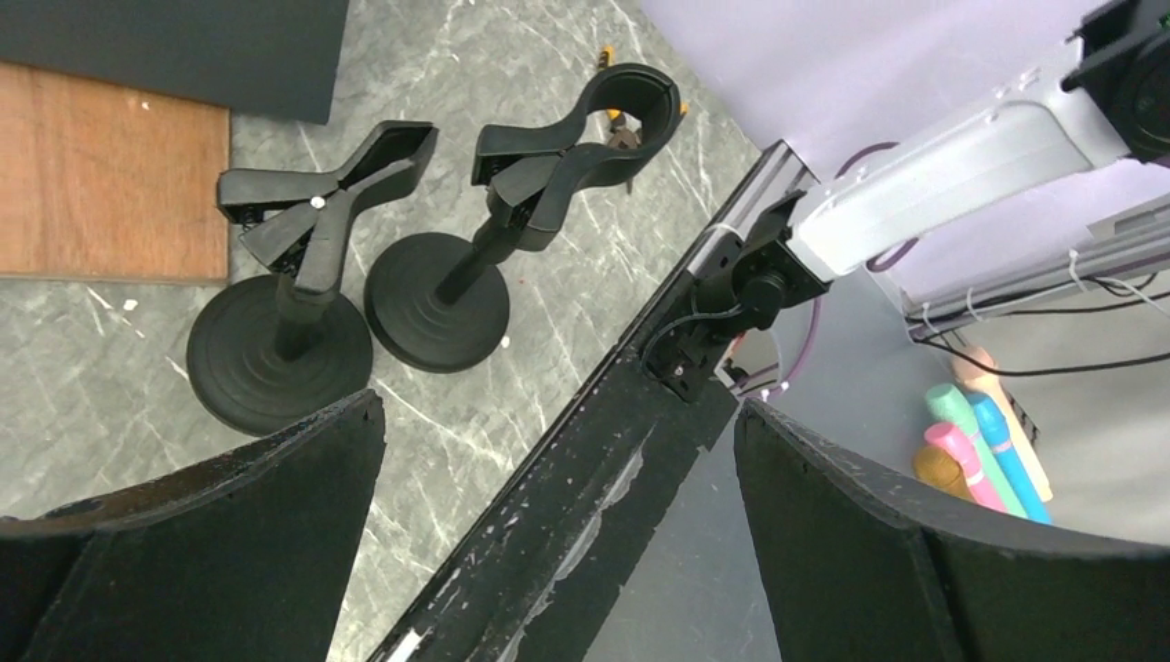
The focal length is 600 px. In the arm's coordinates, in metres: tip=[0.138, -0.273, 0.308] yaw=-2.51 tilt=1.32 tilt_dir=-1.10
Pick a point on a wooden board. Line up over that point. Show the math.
Wooden board: pixel (111, 151)
Spot straight below the gripper: (345, 507)
Offset right in the picture ≈ -0.172 m
Offset up in the picture ≈ 0.200 m
Picture right, in the arm's axes = (cos(yaw), sin(yaw)) = (cos(-2.51), sin(-2.51)) = (-0.807, -0.590)
Picture up, in the arm's axes = (-sin(yaw), cos(yaw)) = (0.590, -0.807)
Move = offset right * picture right + offset up * picture up = -0.172 * (-0.807, -0.590) + 0.200 * (0.590, -0.807) = (0.257, -0.060) m
New position = tip + move = (0.138, -0.273) + (0.257, -0.060) = (0.395, -0.333) m
Distance to move = sqrt(0.257^2 + (-0.060)^2) = 0.264 m
Lined up to begin with (within 0.02 m)? 0.264 >= 0.02, so no
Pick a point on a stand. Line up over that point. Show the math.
Stand: pixel (436, 290)
Spot straight below the gripper: (345, 507)
Offset right in the picture ≈ 0.038 m
Offset up in the picture ≈ 0.155 m
Picture right, in the arm's axes = (cos(yaw), sin(yaw)) = (cos(-2.51), sin(-2.51)) = (-0.807, -0.590)
Picture up, in the arm's axes = (-sin(yaw), cos(yaw)) = (0.590, -0.807)
Move = offset right * picture right + offset up * picture up = 0.038 * (-0.807, -0.590) + 0.155 * (0.590, -0.807) = (0.061, -0.148) m
New position = tip + move = (0.138, -0.273) + (0.061, -0.148) = (0.199, -0.421) m
Distance to move = sqrt(0.061^2 + (-0.148)^2) = 0.160 m
Lined up to begin with (within 0.02 m)? 0.160 >= 0.02, so no
